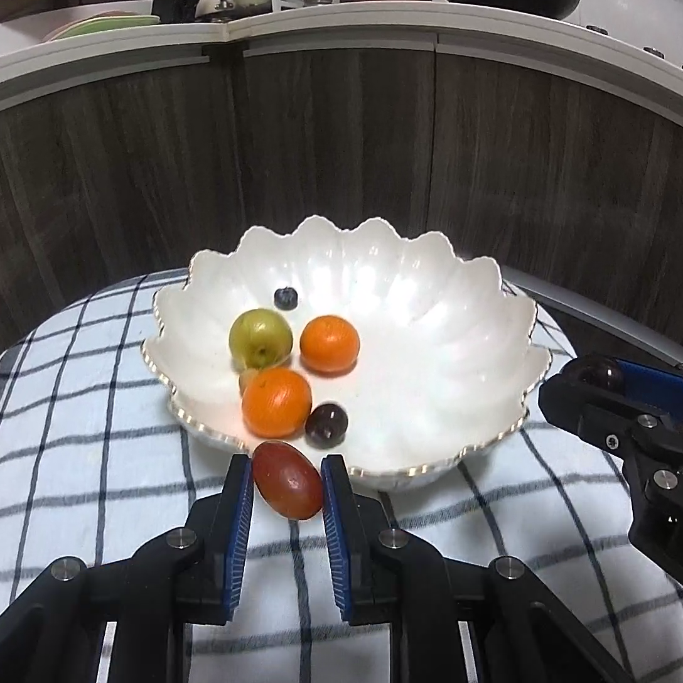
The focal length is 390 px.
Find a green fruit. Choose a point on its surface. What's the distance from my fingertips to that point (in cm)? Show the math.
Where the fingertips would meet: at (284, 468), depth ≈ 13.1 cm
Green fruit: at (261, 337), depth ≈ 27.5 cm
Ahead = object depth - fingertip depth = 27.5 - 13.1 = 14.4 cm
Right of the fingertips ≈ -1.7 cm
Down from the fingertips ≈ -5.7 cm
Straight-line distance = √(ahead² + right² + down²) = √(14.4² + (-1.7)² + (-5.7)²) = 15.6 cm
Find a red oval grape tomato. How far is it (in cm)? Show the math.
Location: (288, 480)
Edges: (258, 446), (315, 514)
Size in the image = √((315 - 258)² + (514 - 446)²) = 89 px
Real size ≈ 2.8 cm
Depth = focal length · real size / size in the image = 390 · 2.8 / 89 = 12.3 cm
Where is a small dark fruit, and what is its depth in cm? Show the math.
Location: (327, 425)
Edges: (305, 425), (347, 425)
Size in the image = 347 - 305 = 42 px
Real size ≈ 2.6 cm
Depth = focal length · real size / size in the image = 390 · 2.6 / 42 = 24.1 cm
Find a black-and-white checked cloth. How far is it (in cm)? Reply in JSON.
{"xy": [71, 444], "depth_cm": 26.1}
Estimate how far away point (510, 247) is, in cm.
48.8
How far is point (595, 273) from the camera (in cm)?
41.5
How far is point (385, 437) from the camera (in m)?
0.248
